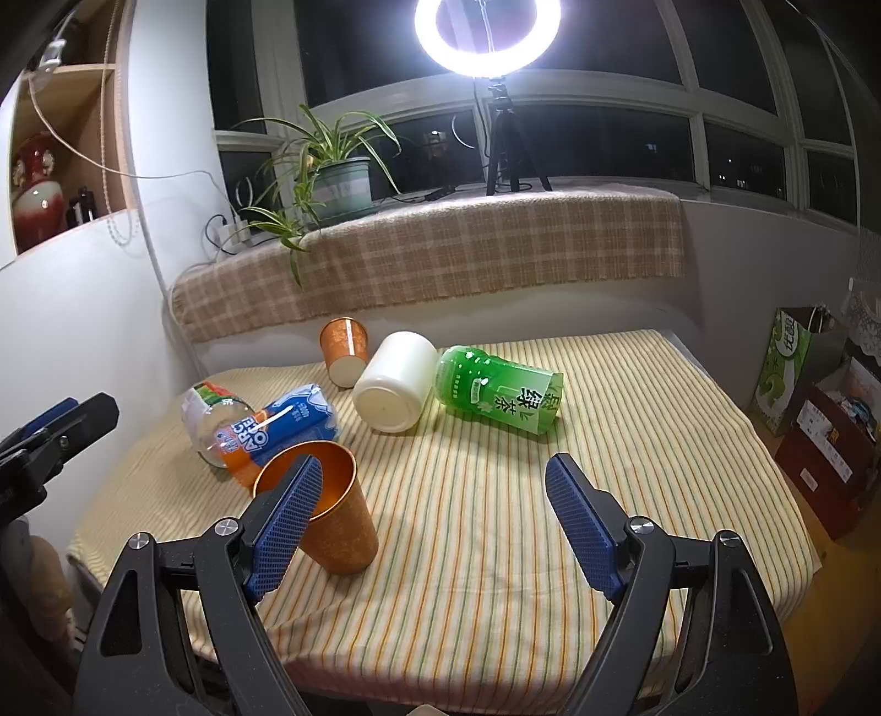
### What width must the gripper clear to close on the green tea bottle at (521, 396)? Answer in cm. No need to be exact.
That'd be about 5 cm.

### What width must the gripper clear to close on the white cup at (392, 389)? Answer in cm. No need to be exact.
That'd be about 7 cm.

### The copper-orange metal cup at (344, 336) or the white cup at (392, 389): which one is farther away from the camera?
The copper-orange metal cup is the farther one.

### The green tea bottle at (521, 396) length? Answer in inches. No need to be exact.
About 5 in.

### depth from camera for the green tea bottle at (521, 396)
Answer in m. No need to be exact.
Estimated at 0.28 m.

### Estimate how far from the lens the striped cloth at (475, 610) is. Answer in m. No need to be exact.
About 0.17 m from the camera.

